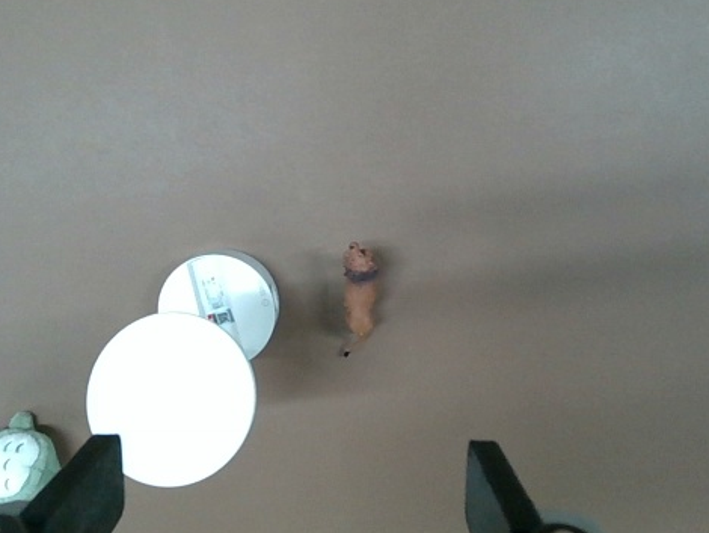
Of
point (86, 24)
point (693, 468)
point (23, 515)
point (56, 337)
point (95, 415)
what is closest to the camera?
point (23, 515)

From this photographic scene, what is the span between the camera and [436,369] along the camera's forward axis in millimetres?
630

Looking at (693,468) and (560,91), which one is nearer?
(560,91)

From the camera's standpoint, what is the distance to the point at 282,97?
1.884ft

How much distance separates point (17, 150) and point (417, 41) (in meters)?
0.417

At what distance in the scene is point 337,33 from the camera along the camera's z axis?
56.5 cm

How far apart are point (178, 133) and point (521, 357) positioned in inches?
16.71

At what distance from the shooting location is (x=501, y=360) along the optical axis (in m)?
0.630

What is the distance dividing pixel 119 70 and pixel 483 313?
1.458ft

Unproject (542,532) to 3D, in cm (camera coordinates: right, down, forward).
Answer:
(3.5, 5.0, 11.1)

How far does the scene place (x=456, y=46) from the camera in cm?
56.9

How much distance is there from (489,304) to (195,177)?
0.331 m

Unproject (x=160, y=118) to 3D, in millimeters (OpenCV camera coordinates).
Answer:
(-195, -148, 575)

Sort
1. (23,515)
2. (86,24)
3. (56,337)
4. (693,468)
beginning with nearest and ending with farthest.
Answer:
(23,515)
(86,24)
(56,337)
(693,468)

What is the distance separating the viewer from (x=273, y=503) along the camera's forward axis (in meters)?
0.654

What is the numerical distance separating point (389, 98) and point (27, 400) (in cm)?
50.4

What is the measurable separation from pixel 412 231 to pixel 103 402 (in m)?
0.336

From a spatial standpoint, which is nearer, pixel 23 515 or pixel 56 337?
pixel 23 515

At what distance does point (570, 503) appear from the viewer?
66.1 centimetres

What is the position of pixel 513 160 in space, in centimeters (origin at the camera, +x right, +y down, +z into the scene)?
(16.0, -10.7, 59.2)

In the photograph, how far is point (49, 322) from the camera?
610 mm

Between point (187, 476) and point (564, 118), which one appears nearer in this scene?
point (187, 476)

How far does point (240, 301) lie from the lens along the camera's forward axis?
57.8 cm
